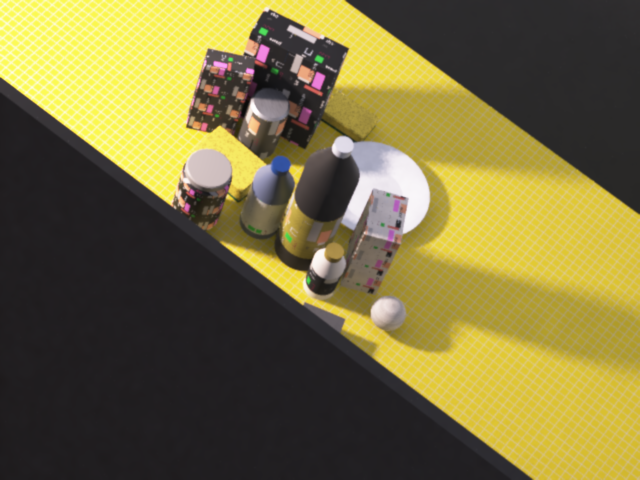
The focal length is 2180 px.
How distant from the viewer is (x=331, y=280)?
3490 millimetres

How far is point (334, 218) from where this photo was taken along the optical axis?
11.267 feet

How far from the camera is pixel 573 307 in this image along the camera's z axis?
3.646 m

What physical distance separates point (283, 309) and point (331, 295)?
2.335ft

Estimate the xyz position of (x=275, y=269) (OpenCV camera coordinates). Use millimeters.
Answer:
(-73, 48, 3554)

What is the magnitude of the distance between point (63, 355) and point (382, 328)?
21.03 inches

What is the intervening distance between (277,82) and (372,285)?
14.52 inches

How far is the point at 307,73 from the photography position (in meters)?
3.531

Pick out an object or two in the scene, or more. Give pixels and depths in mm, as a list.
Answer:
- can [264, 122]: 3563 mm
- sponge [349, 117]: 3713 mm

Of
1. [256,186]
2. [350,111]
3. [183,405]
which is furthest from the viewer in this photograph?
[350,111]

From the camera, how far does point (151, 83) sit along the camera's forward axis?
3690 millimetres

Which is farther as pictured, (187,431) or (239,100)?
(239,100)

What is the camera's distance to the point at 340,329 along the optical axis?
11.415 feet

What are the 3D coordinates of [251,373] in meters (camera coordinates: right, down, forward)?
(-0.094, 0.184, 2.999)

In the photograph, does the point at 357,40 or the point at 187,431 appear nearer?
the point at 187,431

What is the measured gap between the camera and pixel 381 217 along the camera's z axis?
11.320 ft

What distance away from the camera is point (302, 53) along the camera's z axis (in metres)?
3.510

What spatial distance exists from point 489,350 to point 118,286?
0.762 metres
